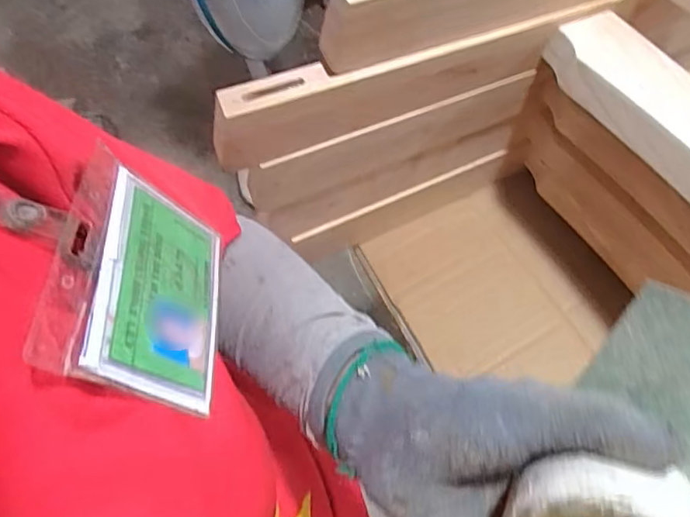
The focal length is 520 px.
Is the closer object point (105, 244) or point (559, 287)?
point (105, 244)

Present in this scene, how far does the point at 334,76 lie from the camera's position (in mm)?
401

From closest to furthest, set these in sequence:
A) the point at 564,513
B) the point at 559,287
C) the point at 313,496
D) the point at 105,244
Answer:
the point at 564,513 < the point at 105,244 < the point at 313,496 < the point at 559,287

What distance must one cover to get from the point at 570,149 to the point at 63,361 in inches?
18.00

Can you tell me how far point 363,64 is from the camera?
15.91 inches

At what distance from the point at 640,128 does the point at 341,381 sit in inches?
12.58

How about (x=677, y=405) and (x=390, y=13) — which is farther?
(x=390, y=13)

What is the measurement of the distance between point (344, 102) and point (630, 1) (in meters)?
0.293

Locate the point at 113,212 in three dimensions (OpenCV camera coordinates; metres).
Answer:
(-0.093, -0.021, 0.231)

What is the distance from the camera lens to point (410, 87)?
0.427m

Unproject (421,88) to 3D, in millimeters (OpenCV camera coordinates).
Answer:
(66, -147, 431)

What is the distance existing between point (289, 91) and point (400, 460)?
281 millimetres

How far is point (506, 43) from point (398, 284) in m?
0.281

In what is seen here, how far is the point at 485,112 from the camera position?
488 millimetres

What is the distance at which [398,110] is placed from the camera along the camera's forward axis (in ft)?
1.457

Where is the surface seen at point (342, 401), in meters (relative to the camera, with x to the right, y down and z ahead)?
(0.001, 0.063, 0.249)

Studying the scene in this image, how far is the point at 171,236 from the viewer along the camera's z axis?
25.9cm

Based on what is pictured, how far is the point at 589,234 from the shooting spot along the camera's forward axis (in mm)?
541

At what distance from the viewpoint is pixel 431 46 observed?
1.339 feet

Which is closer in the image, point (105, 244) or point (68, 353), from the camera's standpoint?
point (68, 353)

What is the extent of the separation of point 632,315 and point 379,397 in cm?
11.2

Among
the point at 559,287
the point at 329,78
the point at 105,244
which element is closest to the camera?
the point at 105,244

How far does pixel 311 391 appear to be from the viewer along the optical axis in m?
0.272
